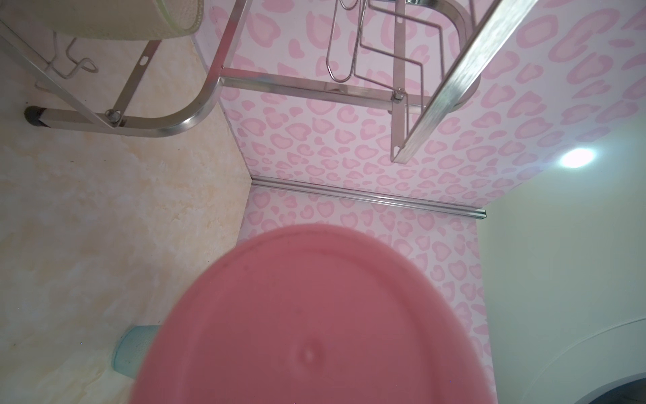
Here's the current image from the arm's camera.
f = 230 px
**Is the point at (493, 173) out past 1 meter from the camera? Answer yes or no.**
no

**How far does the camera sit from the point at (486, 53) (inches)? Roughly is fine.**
4

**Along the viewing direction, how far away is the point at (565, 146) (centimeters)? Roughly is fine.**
60

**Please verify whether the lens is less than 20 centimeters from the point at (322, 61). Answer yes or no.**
no

